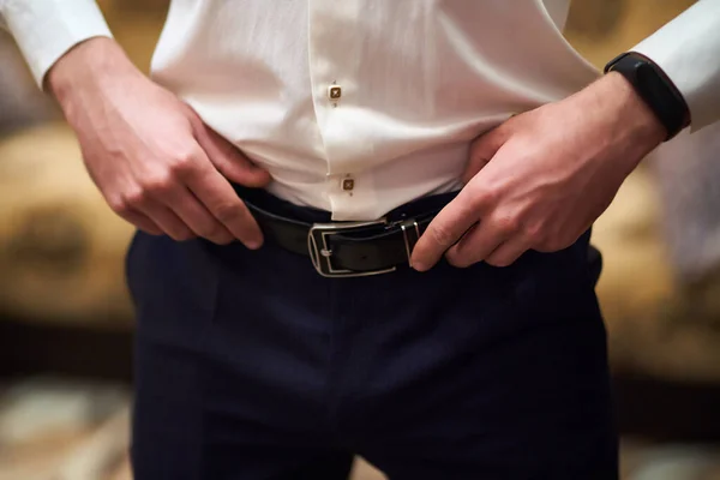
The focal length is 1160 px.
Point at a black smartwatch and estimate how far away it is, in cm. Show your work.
Pixel: (653, 90)
Edges: (622, 54), (685, 126)
Size in the image = sqrt((685 - 622)^2 + (126 - 54)^2) = 96 px
True size ≈ 6.1 cm
Distance = focal length * true size / size in the image = 1160 * 6.1 / 96 = 73.7 cm
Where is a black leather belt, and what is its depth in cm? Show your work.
Pixel: (351, 238)
Edges: (267, 238), (418, 238)
Size in the image = 418 - 267 = 151 px
True size ≈ 10.4 cm
Distance = focal length * true size / size in the image = 1160 * 10.4 / 151 = 79.9 cm
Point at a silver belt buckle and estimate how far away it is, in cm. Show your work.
Pixel: (327, 252)
Edges: (307, 244), (395, 268)
Size in the image = sqrt((395 - 307)^2 + (268 - 244)^2) = 91 px
True size ≈ 6.3 cm
Distance = focal length * true size / size in the image = 1160 * 6.3 / 91 = 80.3 cm
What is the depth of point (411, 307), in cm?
81.2
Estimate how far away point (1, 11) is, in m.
0.87
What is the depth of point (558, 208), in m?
0.74
